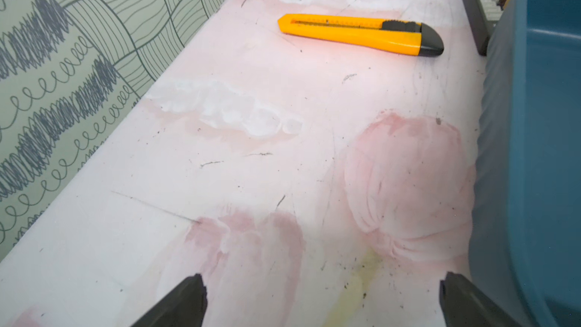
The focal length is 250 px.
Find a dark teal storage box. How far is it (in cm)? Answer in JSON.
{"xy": [579, 248], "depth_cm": 13.9}
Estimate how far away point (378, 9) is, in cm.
27.2
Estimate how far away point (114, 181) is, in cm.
19.1
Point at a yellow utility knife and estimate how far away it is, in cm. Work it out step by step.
Pixel: (402, 37)
Opposite edges: (279, 25), (442, 41)
Apparent size = sqrt((442 - 279)**2 + (41 - 25)**2) = 164 px
Actual size ~ 15.5 cm
Distance = focal length * actual size / apparent size = 250 * 15.5 / 164 = 23.6 cm
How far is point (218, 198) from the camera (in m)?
0.179
